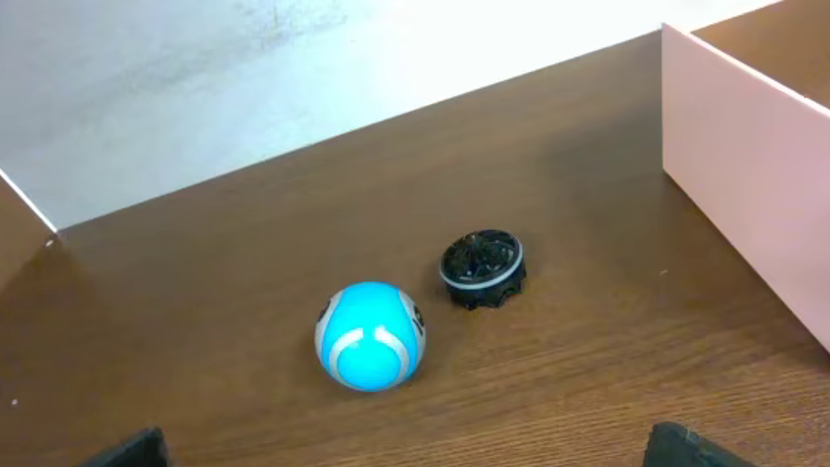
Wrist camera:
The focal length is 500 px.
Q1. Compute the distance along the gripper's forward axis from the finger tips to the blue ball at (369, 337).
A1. 14.0 centimetres

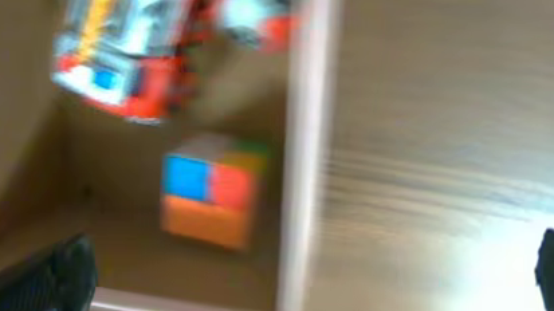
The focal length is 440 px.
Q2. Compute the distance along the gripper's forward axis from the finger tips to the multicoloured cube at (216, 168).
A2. 13.3 centimetres

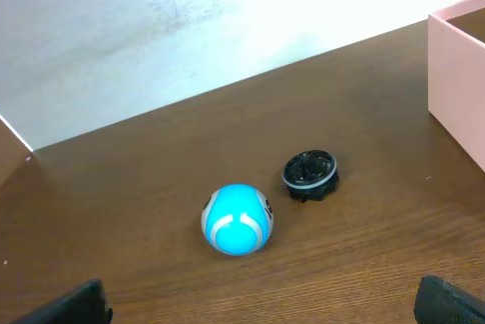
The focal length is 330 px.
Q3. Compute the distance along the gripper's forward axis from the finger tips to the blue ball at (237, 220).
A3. 14.0 centimetres

